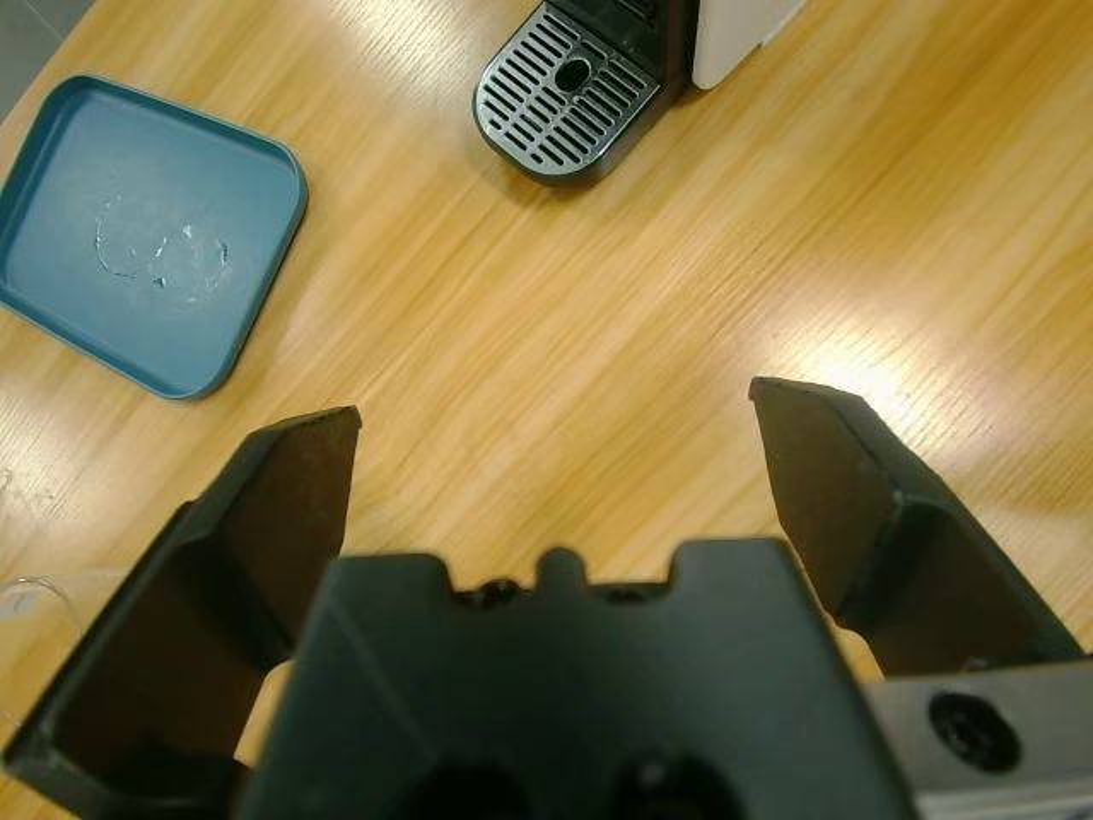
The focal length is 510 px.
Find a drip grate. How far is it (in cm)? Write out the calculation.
Pixel: (567, 96)
Edge pixels: (509, 154), (602, 43)
Size in pixels = sqrt((602 - 509)^2 + (154 - 43)^2) = 145 px
Actual size: about 7.4 cm
Depth = focal length * actual size / size in pixels = 510 * 7.4 / 145 = 26.0 cm
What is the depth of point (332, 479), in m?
0.106
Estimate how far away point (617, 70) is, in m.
0.259
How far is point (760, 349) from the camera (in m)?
0.261
